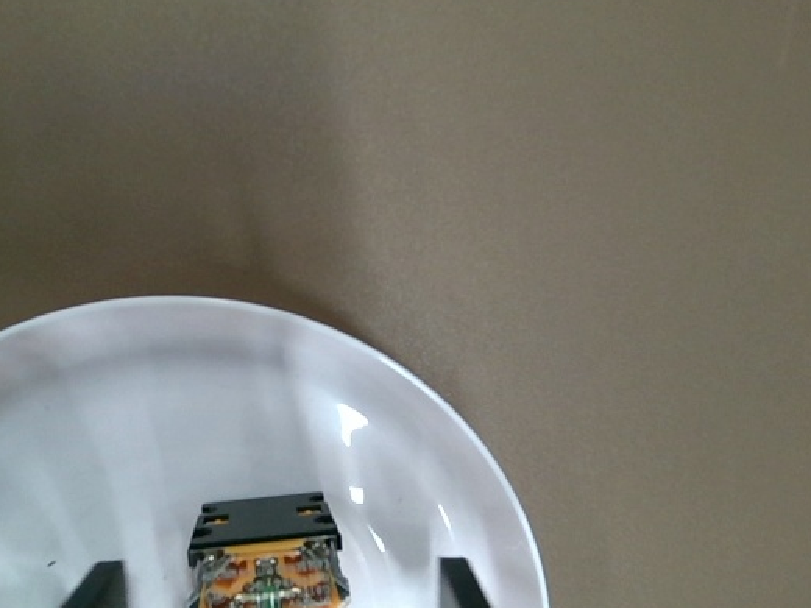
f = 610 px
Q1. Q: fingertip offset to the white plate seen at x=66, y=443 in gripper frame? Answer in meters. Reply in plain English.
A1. Roughly 0.052 m left, 0.040 m up and 0.010 m back.

